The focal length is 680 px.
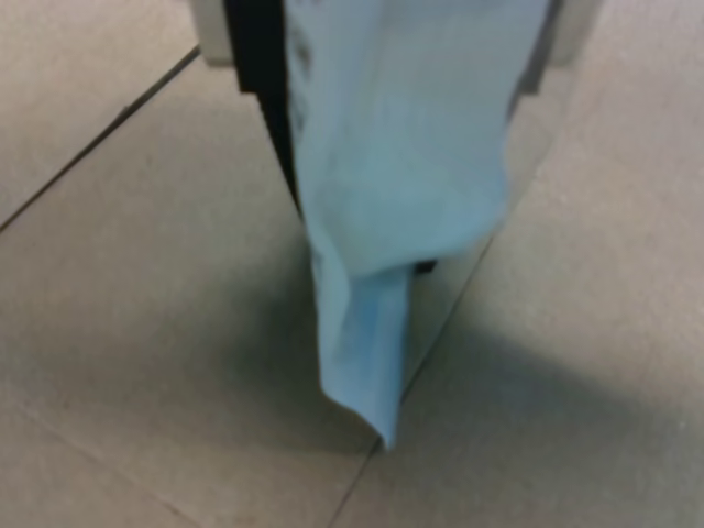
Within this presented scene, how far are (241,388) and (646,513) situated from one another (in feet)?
0.20

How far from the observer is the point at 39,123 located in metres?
0.13

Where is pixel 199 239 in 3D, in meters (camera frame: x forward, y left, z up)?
(0.117, 0.027, 0.004)

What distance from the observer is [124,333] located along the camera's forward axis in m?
0.11

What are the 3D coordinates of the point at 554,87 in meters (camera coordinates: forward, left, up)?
(0.144, -0.042, 0.037)

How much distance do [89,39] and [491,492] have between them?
4.68 inches

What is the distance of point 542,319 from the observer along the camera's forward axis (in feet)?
0.37

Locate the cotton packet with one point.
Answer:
(396, 198)

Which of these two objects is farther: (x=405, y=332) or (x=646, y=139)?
(x=646, y=139)

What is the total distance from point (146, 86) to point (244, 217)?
0.04m

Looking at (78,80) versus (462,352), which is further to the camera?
(78,80)

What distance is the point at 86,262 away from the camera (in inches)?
4.45

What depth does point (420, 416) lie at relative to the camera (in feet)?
0.33

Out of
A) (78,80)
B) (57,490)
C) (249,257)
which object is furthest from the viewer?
(78,80)

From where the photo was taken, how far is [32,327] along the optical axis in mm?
106

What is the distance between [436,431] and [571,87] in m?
0.08

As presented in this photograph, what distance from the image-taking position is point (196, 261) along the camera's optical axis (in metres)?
0.12

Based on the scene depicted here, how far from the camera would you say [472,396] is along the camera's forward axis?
4.07 inches
